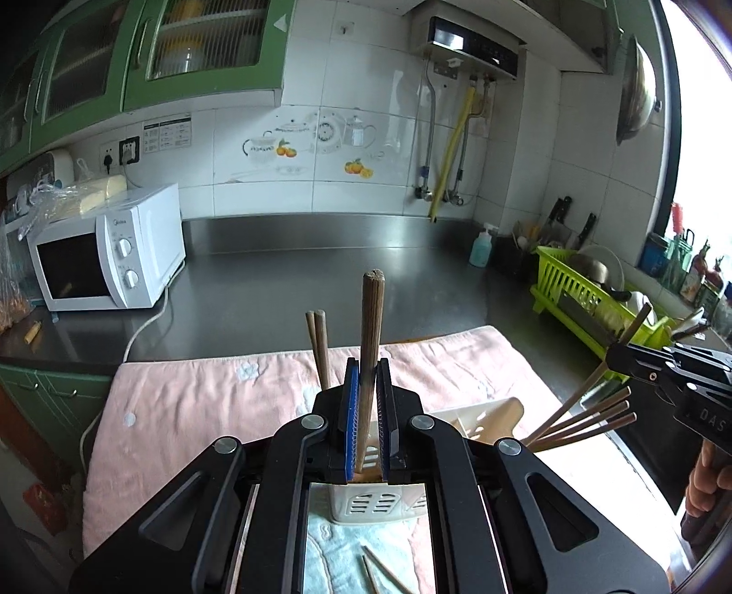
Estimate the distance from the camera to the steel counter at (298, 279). roughly 74.0 cm
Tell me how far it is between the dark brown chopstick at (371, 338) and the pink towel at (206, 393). roughly 38.2 cm
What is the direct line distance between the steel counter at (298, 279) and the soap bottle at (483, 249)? roughly 64.8 cm
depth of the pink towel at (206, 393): roughly 36.4 cm
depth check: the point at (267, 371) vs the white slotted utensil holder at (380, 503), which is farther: the point at (267, 371)
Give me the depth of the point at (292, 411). roughly 37.0 cm
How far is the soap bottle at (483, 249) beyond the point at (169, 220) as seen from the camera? roughly 34.0 cm
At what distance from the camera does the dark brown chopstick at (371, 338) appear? roughly 11.0 cm
